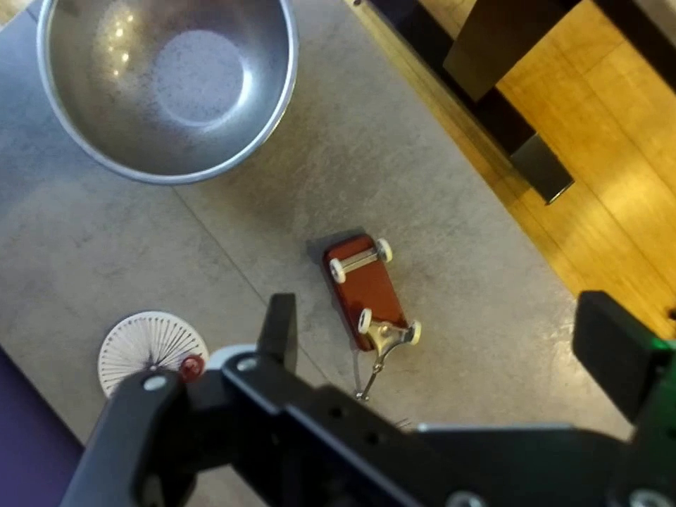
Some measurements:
Q1. What is the depth value of the point at (583, 72)? [cm] Round it.
A1. About 120 centimeters.

Q2. Find the small red toy cart. Give the pixel, then the depth in cm. If something is missing from the image, reply "None".
A2. (372, 289), 45 centimeters

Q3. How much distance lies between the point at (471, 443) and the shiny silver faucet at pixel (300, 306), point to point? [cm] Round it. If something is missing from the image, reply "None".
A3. None

Q4. From the camera, how far is the pale metal axle at pixel (361, 259)? [cm] Round it. If something is missing from the image, reply "None".
A4. Estimated at 44 centimeters.

